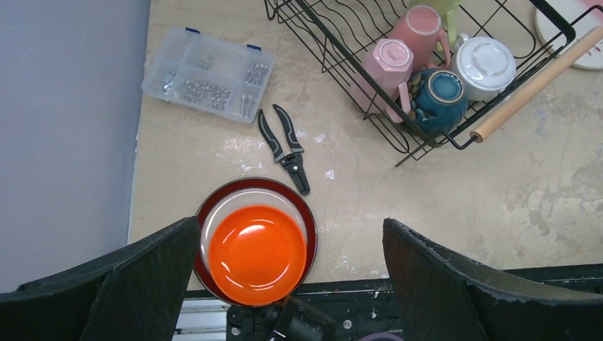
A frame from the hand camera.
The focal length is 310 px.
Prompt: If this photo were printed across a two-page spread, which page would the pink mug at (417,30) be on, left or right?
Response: right

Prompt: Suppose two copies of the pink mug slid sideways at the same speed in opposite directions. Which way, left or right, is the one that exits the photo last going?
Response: left

